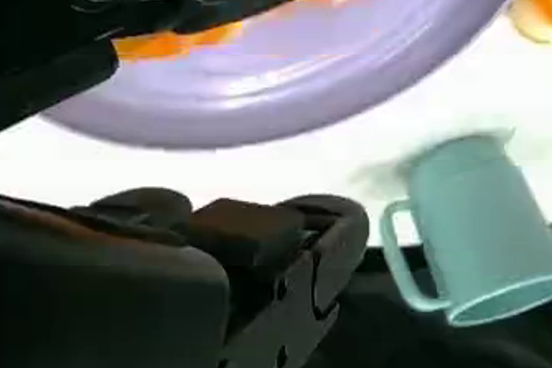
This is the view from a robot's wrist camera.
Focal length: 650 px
teleop here, will the mug fit between the pads at 4.6 centimetres open?
No.
